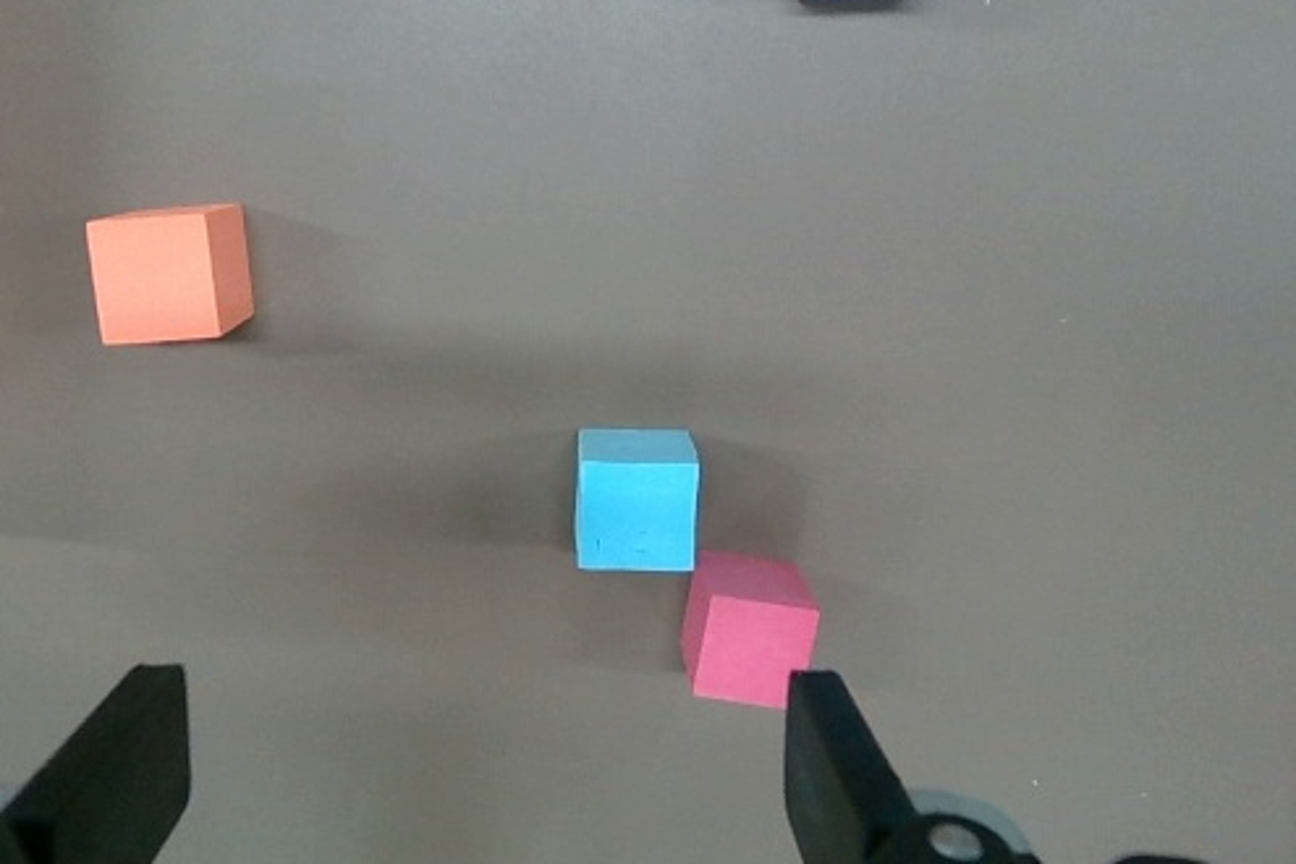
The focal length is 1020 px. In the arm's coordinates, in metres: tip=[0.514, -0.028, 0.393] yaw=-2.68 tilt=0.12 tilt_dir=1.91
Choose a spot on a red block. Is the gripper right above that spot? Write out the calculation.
Red block: pixel (752, 613)
Spot straight below the gripper: (547, 274)
Offset right in the image ≈ 0.105 m
Offset up in the image ≈ -0.169 m
Image right, in the arm's axes = (cos(yaw), sin(yaw)) = (cos(-2.68), sin(-2.68)) = (-0.895, -0.445)
Image up, in the arm's axes = (-sin(yaw), cos(yaw)) = (0.445, -0.895)
Move = offset right × image right + offset up × image up = 0.105 × (-0.895, -0.445) + (-0.169) × (0.445, -0.895) = (-0.169, 0.105) m
Goal = tip + move = (0.514, -0.028) + (-0.169, 0.105) = (0.345, 0.077) m
Distance to move = √((-0.169)² + 0.105²) = 0.199 m
Lined up (within 0.02 m)? 0.199 ≥ 0.02, so no
